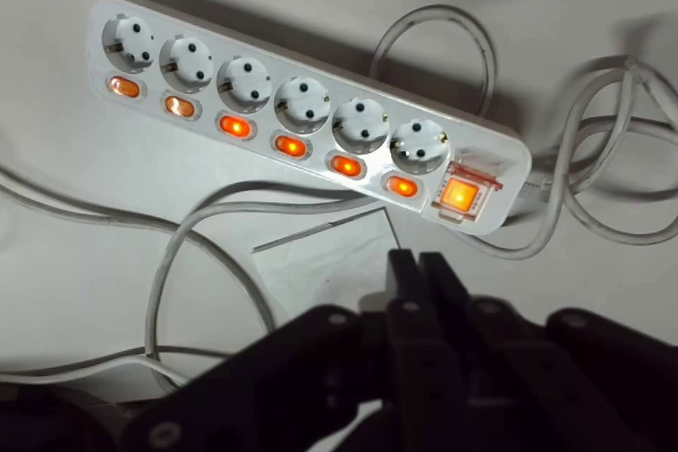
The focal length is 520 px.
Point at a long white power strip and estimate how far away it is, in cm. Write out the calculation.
Position in the image: (405, 149)
Opposite edges: (87, 32), (518, 192)
Span in pixels = √((518 - 87)² + (192 - 32)²) = 460 px
Real span ≈ 31.4 cm
Depth = focal length × real span / span in pixels = 520 × 31.4 / 460 = 35.5 cm
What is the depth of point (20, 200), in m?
0.45
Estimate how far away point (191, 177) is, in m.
0.44
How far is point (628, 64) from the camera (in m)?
0.35
